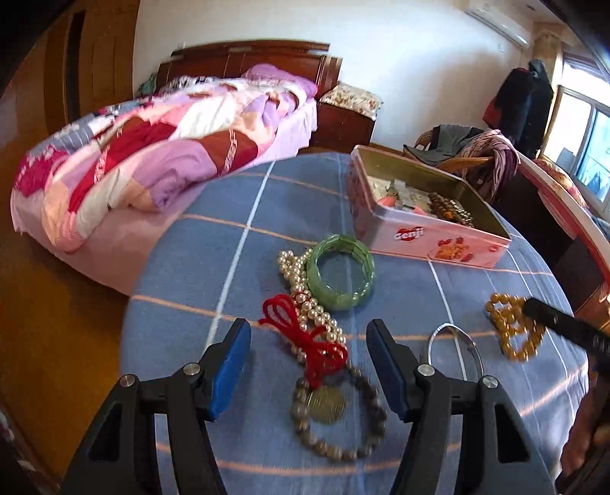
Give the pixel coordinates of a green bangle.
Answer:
[340,276]

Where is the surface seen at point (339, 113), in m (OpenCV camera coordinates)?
(0.278, -1.302, 1.735)

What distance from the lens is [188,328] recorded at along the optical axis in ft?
0.41

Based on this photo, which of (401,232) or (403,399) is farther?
(401,232)

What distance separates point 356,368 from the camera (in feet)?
0.43

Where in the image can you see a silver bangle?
(454, 350)

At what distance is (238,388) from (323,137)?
7.219ft

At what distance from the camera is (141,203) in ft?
1.31

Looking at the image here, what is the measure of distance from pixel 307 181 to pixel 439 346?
225 millimetres

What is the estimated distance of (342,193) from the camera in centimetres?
27.2

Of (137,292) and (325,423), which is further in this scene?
(137,292)

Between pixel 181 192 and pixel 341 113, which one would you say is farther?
pixel 341 113

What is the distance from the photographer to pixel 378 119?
2013mm

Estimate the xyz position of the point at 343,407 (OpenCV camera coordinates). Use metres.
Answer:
(0.020, 0.083, 0.114)

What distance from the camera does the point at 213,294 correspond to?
0.15 m

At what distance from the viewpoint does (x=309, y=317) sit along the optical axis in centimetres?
15.0

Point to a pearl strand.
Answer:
(305, 301)

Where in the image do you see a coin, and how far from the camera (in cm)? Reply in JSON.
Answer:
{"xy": [328, 404], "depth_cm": 11.4}

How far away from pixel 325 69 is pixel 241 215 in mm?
2197

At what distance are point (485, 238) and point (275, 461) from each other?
0.868 feet

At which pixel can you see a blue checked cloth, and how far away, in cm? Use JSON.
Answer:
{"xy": [248, 244], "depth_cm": 18.6}

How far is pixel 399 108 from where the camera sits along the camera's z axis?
1876mm

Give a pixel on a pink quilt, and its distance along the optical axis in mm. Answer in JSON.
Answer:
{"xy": [153, 164], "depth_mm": 384}
